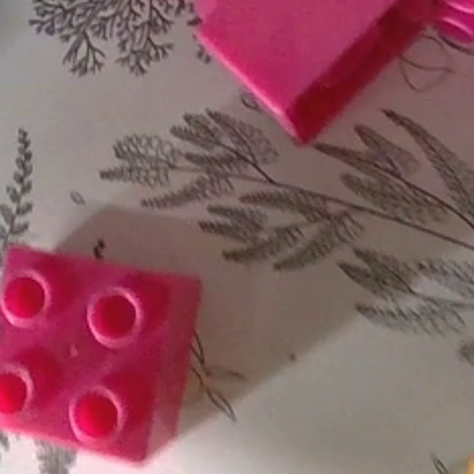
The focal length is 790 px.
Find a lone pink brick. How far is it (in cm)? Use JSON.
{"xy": [90, 351], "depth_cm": 13.1}
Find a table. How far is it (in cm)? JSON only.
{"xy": [363, 260], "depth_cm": 14.1}
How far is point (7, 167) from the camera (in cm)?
16.1
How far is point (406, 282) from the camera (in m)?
0.14
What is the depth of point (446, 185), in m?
0.14
